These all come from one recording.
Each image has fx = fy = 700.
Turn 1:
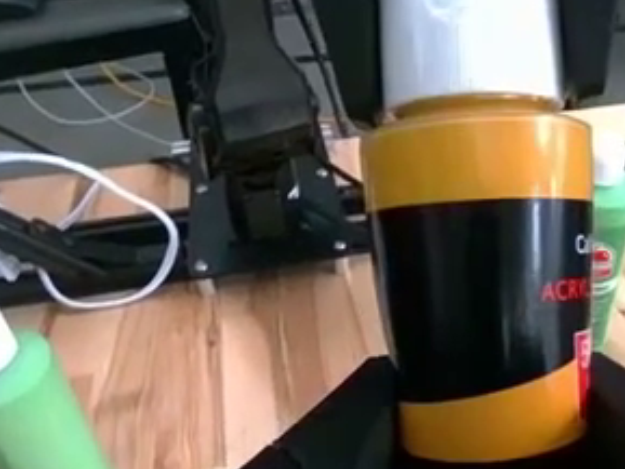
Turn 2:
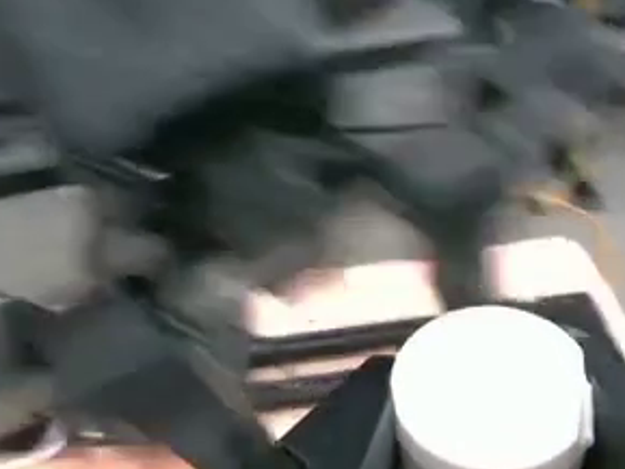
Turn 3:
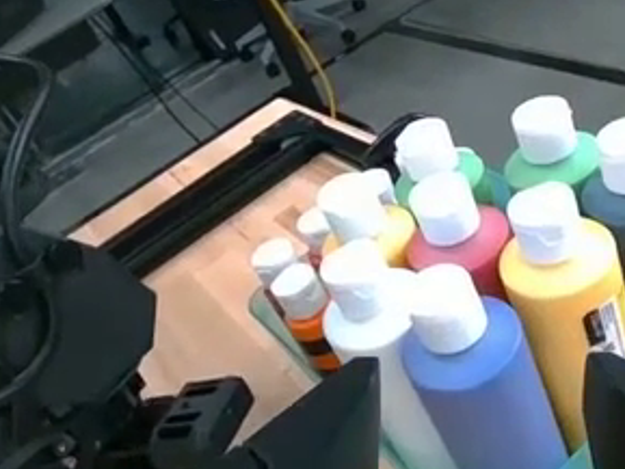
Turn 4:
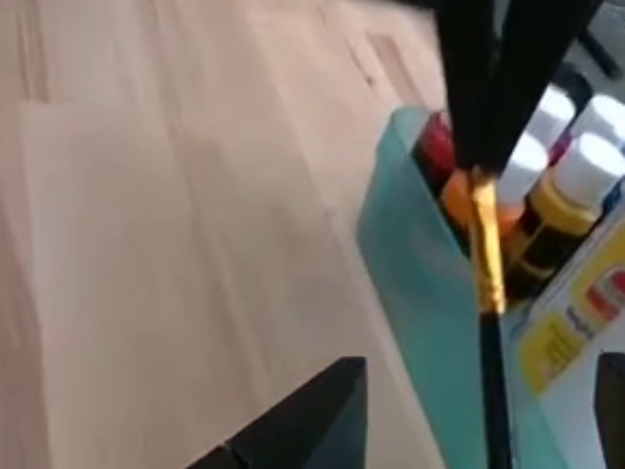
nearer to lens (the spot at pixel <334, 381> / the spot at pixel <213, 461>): The spot at pixel <213, 461>
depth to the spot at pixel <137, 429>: 25.3 cm
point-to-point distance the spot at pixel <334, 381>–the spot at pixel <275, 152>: 29.9 cm
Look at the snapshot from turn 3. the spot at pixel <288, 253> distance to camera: 44.2 cm
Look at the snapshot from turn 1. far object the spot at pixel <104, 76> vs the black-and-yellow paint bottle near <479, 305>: The spot at pixel <104, 76>
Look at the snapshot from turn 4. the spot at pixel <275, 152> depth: 38.5 cm
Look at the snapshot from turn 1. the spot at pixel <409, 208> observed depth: 9.2 cm
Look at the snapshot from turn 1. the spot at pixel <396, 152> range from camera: 9.3 cm
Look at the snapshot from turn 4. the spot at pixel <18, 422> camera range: 24.3 cm
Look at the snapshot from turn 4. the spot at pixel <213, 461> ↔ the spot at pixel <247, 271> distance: 24.9 cm
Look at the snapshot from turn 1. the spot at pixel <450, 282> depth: 8.8 cm
